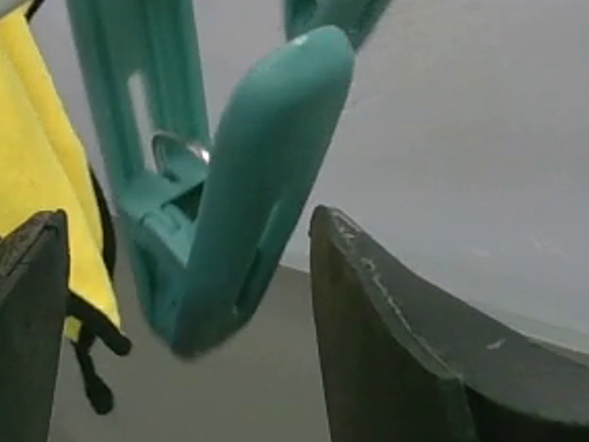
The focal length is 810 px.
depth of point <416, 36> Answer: 54.2 centimetres
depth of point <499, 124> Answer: 55.6 centimetres
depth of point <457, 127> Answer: 57.0 centimetres
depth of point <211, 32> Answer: 61.3 centimetres
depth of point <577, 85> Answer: 51.7 centimetres
